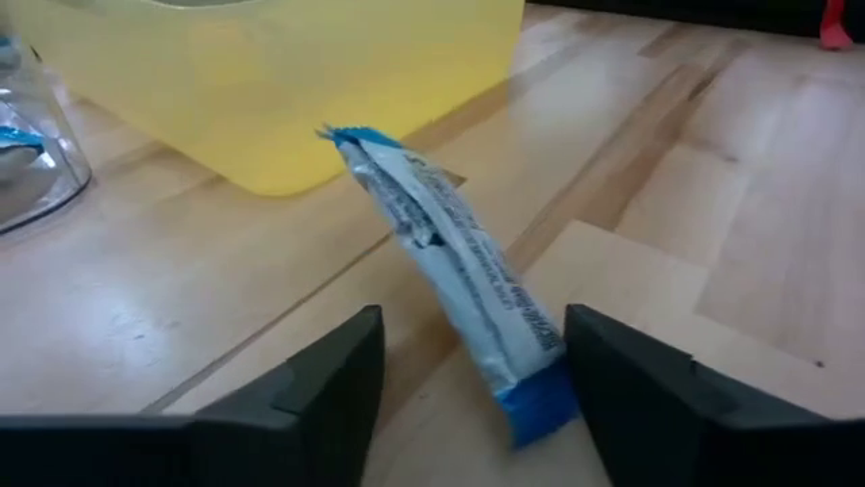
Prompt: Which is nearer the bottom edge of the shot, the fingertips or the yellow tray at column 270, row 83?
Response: the fingertips

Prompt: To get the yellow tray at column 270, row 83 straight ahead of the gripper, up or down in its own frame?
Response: up

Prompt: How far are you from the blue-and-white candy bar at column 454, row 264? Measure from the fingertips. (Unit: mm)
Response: 22 millimeters

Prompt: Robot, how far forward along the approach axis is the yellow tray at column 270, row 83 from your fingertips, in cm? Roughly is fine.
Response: 4 centimeters

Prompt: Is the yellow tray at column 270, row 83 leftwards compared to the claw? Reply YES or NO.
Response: YES

